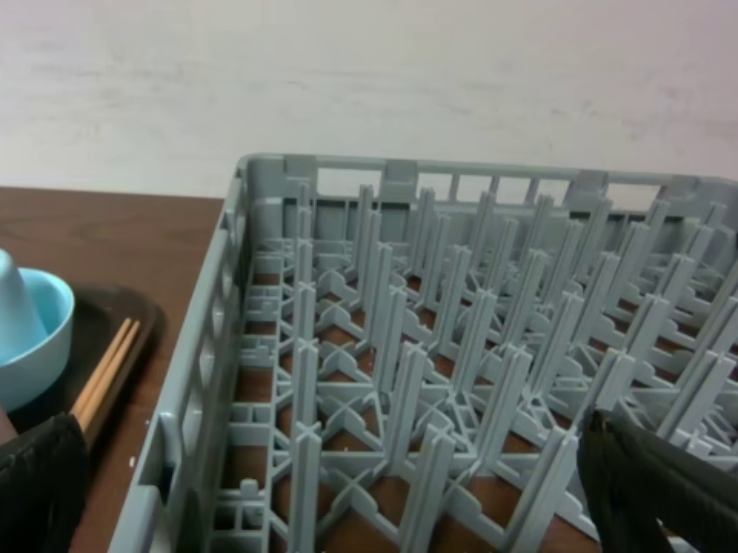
Query: How far away from the viewer does the rack @ (480,338) sit (m)?
Result: Measured from the camera, the rack @ (480,338) is 0.316 m away.
Query: Find the real distance, not the image one, between the rack @ (480,338) and the spot at (114,177). Report lengths in m.
Result: From the rack @ (480,338) to the spot at (114,177) it is 0.478 m.
Query: In three-dimensional space, how far apart are the spot at (25,152) and the spot at (185,469) (m)?
Result: A straight line from the spot at (25,152) to the spot at (185,469) would be 0.534 m long.
Query: I need to know which is nearer the camera, the spot at (174,415) or the spot at (339,201).
Result: Depth-wise, of the spot at (174,415) and the spot at (339,201), the nearer is the spot at (174,415).
